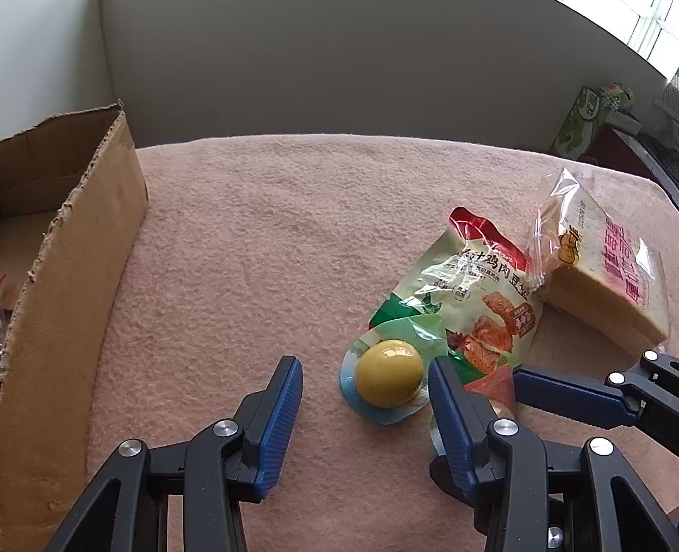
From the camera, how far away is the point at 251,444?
0.244ft

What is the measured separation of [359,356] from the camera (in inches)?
5.23

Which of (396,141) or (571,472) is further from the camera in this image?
(396,141)

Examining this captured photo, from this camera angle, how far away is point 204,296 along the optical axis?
143 millimetres

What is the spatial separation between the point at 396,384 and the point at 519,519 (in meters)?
0.072

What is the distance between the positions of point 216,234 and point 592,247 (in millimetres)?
198

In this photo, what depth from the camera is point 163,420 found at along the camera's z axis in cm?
10.9

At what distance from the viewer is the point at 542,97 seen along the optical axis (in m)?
0.636

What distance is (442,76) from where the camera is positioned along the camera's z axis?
0.588m

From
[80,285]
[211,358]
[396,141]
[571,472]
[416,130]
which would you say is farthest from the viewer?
[416,130]

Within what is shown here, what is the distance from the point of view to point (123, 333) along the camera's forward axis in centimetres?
12.6

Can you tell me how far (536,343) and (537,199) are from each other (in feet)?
0.418

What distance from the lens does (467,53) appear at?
544 millimetres

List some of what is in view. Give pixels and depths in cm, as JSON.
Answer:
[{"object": "round yellow sealed egg snack", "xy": [389, 374], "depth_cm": 11.5}]

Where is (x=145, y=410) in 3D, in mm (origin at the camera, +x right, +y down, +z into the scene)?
(-79, 53, 110)

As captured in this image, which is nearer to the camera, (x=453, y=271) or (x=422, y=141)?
(x=453, y=271)

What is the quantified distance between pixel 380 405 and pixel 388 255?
79 mm

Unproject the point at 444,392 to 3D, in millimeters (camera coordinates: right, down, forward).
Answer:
(32, 36, 96)
